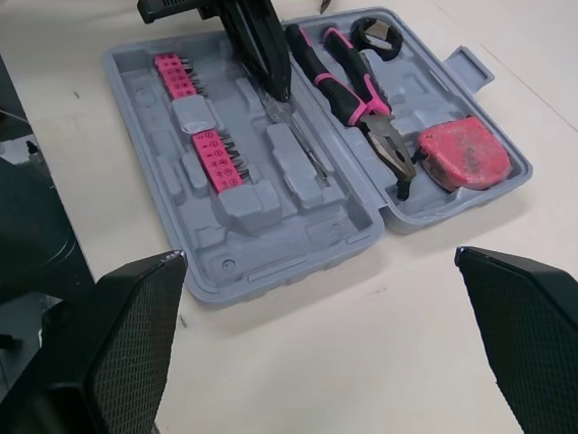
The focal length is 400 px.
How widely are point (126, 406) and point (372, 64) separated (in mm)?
321

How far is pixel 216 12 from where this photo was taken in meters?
0.29

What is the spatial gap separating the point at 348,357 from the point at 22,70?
11.49 inches

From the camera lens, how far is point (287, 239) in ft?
0.77

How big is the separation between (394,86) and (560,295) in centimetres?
27.5

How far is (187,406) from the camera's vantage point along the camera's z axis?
0.19 meters

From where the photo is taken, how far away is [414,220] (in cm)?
24.8

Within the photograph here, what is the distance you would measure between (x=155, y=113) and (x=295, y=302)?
155 mm

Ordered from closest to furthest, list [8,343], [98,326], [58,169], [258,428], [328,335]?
[98,326], [258,428], [328,335], [58,169], [8,343]

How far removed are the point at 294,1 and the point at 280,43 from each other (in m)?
0.14

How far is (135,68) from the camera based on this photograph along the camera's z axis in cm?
28.7

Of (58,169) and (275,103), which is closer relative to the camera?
(58,169)

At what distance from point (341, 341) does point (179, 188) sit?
0.415ft

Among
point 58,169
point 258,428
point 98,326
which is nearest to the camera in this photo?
point 98,326

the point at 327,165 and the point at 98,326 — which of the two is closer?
the point at 98,326

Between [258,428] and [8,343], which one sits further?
[8,343]

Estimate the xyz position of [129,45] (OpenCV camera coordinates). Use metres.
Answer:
(-0.114, -0.122, 0.283)

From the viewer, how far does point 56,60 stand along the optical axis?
11.38 inches

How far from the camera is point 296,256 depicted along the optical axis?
23.0 centimetres

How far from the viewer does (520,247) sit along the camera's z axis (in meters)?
0.27

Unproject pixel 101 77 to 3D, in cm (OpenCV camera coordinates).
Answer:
(-13.6, -10.0, 28.6)

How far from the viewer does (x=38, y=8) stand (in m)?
0.32

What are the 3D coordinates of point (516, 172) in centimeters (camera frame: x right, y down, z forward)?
(16.3, -3.2, 28.7)
